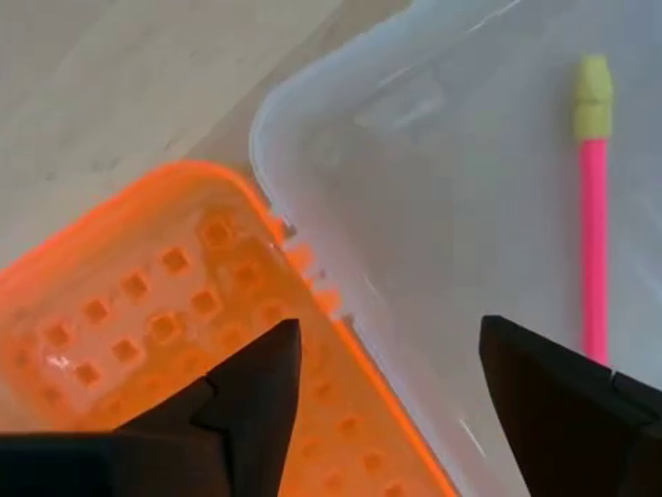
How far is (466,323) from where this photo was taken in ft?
0.518

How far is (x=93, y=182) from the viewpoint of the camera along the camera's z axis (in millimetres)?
152

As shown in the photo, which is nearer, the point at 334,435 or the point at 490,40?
the point at 490,40

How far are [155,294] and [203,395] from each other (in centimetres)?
9.4

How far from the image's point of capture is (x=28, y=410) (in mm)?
160

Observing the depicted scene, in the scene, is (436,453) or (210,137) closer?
(210,137)

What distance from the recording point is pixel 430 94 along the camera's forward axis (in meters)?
0.141

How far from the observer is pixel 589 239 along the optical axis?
148 mm

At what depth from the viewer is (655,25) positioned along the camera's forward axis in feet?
0.440

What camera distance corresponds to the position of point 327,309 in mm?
155

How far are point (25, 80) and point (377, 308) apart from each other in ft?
0.446

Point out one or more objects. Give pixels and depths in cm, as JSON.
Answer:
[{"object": "pink pencil", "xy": [592, 236], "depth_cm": 14.8}]

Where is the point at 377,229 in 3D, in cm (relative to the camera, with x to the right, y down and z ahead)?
(1.6, -0.6, 15.1)

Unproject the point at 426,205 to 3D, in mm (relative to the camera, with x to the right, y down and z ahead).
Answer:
(32, -14, 149)

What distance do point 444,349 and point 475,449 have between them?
0.145 ft

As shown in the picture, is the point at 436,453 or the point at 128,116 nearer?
the point at 128,116

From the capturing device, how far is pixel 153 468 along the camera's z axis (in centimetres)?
4.2
